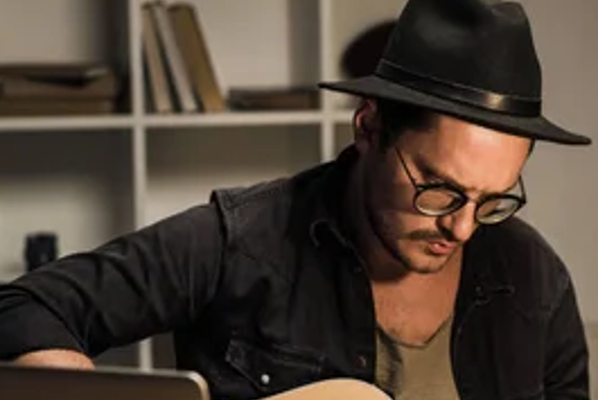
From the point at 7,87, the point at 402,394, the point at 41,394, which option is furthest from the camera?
the point at 7,87

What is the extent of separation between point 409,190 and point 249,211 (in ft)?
1.06

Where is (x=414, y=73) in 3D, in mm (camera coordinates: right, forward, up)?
(157, 2227, 173)

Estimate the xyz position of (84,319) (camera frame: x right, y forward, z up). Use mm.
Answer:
(-305, 2351, -171)

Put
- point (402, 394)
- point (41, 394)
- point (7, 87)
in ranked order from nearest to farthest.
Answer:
point (41, 394) < point (402, 394) < point (7, 87)

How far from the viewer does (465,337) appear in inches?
96.3

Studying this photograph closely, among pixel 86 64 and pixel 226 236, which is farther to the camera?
pixel 86 64

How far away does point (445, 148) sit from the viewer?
7.21ft

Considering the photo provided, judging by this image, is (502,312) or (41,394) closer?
(41,394)

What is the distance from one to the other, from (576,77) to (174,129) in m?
1.02

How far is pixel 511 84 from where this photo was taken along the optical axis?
223cm

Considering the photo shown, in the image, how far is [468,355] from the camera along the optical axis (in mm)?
2441

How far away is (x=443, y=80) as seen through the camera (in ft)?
7.25

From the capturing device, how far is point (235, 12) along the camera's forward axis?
13.0 feet

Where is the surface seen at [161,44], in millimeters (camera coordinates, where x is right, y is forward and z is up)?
(-310, 3753, 352)

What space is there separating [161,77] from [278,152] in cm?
41

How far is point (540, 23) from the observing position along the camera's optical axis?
4084 mm

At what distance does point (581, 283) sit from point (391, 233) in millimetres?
1923

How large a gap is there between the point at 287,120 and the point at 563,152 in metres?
0.81

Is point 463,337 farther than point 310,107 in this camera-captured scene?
No

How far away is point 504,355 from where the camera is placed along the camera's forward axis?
2.47 meters

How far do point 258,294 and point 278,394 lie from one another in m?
0.16

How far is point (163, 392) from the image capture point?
1240 mm
